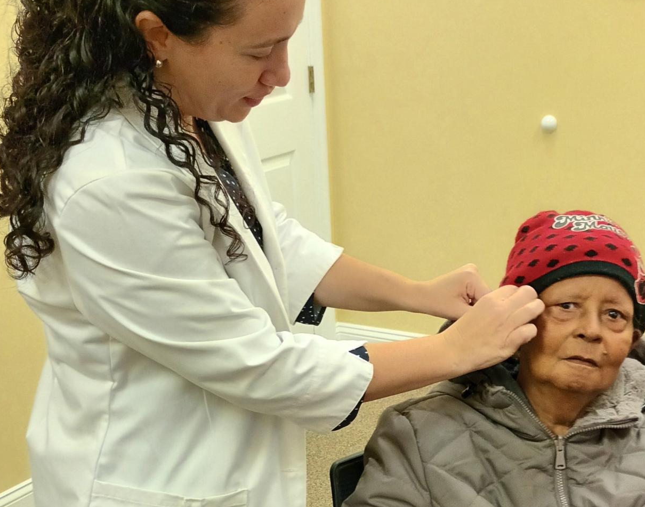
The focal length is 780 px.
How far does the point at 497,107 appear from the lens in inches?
100

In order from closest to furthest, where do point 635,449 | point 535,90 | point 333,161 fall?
point 635,449 → point 535,90 → point 333,161

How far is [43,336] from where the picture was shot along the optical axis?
2200 mm

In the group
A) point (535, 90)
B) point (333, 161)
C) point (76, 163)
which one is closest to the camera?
point (76, 163)

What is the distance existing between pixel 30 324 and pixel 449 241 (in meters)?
1.43

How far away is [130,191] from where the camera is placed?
96 cm

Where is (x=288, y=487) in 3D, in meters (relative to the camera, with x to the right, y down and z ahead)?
(-0.05, 0.37, 1.22)

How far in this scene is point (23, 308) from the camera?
6.97 ft

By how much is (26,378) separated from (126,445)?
1.22 metres

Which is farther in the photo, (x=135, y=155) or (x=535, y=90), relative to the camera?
(x=535, y=90)

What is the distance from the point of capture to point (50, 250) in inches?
40.4

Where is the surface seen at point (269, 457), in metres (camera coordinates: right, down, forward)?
(-0.08, 0.31, 1.17)

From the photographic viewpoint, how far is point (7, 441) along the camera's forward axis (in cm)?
216

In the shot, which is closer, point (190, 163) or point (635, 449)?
point (190, 163)

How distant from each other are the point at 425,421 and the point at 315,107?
174 centimetres

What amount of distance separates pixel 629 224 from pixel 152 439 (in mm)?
1850

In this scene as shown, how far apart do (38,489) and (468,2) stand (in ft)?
6.44

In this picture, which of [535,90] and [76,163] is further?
[535,90]

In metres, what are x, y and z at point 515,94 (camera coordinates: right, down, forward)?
(0.62, -0.51, 2.50)

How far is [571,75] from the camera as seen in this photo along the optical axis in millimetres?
2399

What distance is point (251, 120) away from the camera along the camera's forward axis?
2.57 meters

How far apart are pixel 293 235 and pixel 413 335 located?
1.63 meters

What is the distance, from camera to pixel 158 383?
3.55 feet
